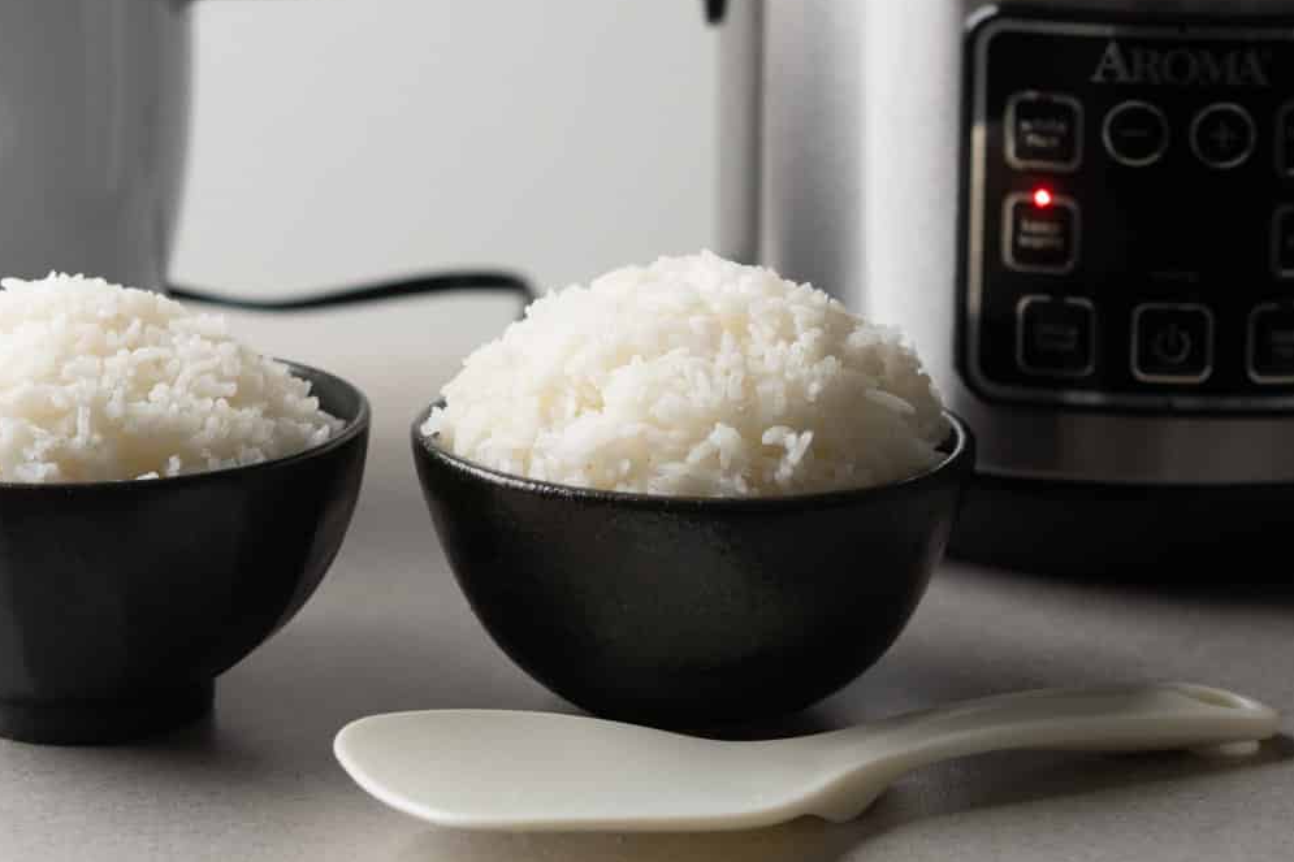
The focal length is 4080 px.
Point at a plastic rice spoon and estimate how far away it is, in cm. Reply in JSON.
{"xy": [744, 778], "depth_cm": 86.1}
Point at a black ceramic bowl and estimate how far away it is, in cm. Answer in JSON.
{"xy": [81, 572], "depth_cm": 86.4}
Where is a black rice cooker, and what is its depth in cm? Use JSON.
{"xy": [1184, 31], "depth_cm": 97.0}
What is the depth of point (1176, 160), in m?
0.975
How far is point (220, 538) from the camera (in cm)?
87.3
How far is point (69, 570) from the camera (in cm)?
86.2
